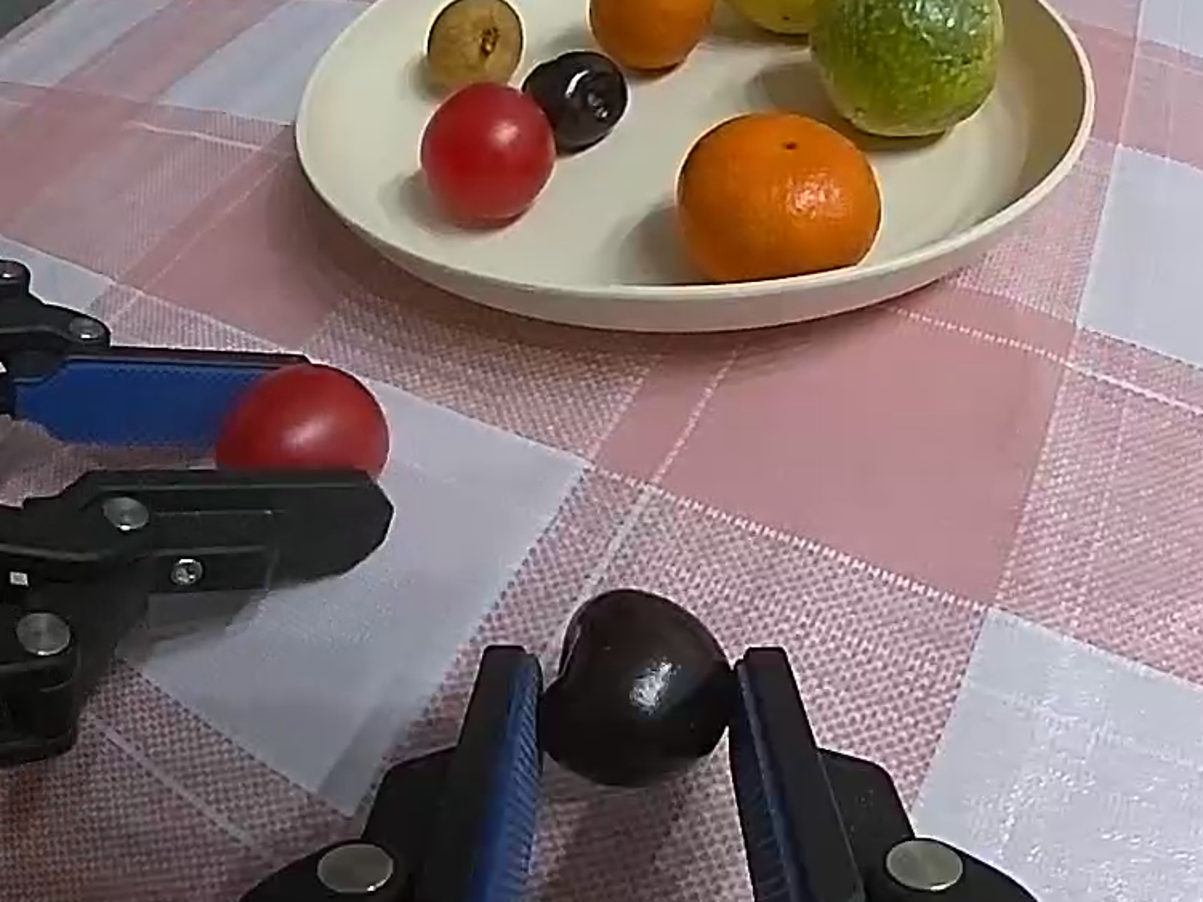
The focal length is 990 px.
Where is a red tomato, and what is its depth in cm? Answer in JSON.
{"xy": [490, 148], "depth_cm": 20.5}
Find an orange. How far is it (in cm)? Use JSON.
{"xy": [776, 191], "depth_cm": 17.7}
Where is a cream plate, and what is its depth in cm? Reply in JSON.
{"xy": [571, 250], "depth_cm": 21.5}
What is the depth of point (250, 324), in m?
0.218
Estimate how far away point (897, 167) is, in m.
0.225
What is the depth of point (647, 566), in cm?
16.6
